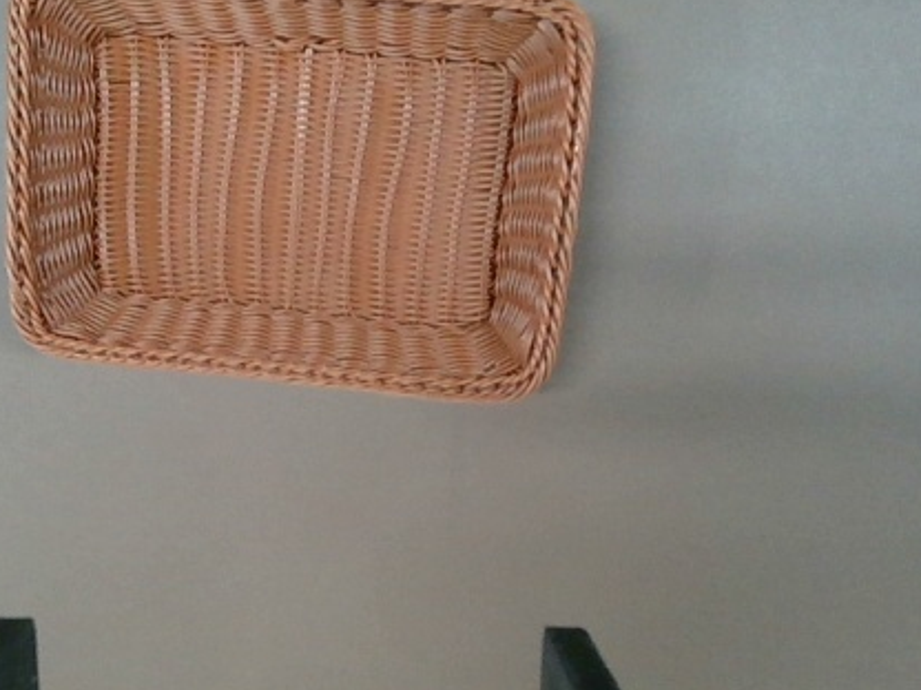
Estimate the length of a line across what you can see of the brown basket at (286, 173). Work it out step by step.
True size ≈ 34.4 cm
Edges: (8, 149), (577, 200)
Size in the image = √((577 - 8)² + (200 - 149)²) = 571 px
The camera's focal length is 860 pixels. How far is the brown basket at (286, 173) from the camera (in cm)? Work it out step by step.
Distance from the camera = focal length · true size / size in the image = 860 · 34.4 / 571 = 51.8 cm
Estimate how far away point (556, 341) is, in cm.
52.6
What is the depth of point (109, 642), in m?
0.652
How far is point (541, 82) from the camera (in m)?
0.523
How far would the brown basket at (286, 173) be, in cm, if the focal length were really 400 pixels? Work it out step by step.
Distance from the camera = focal length · true size / size in the image = 400 · 34.4 / 571 = 24.1 cm
